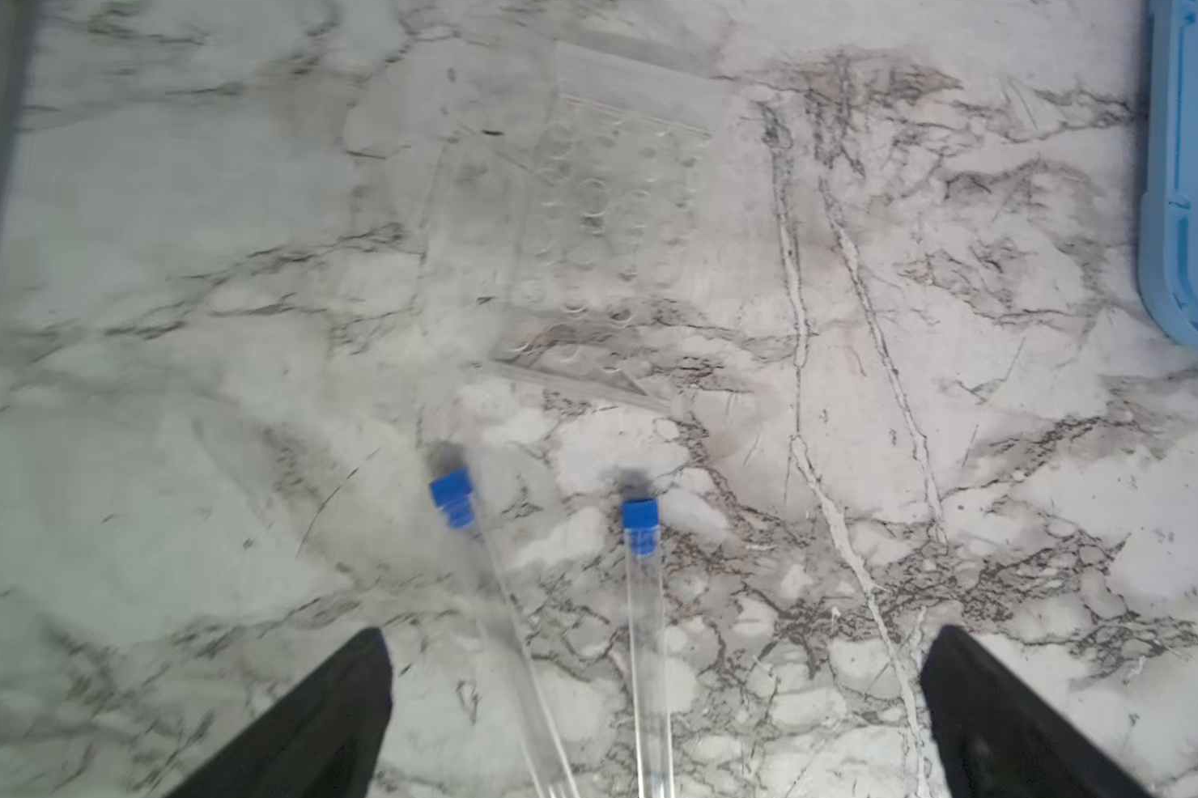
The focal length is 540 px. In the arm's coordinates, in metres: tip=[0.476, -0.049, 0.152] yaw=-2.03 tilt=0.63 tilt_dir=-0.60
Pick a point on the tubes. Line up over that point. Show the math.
Tubes: at (640, 516)
Where the gripper would land: (615, 530)
Error right in the picture: about 0.010 m
Error up in the picture: about 0.007 m
Picture right, in the arm's axes = (cos(yaw), sin(yaw)) = (cos(-2.03), sin(-2.03)) = (-0.443, -0.896)
Picture up, in the arm's axes = (-sin(yaw), cos(yaw)) = (0.896, -0.443)
Move = error right * picture right + error up * picture up = 0.010 * (-0.443, -0.896) + 0.007 * (0.896, -0.443) = (0.002, -0.012) m
Target = tip + move = (0.476, -0.049) + (0.002, -0.012) = (0.478, -0.061) m
Distance to move = sqrt(0.002^2 + (-0.012)^2) = 0.012 m
Lined up before the move (within 0.02 m)? 0.012 < 0.02, so yes
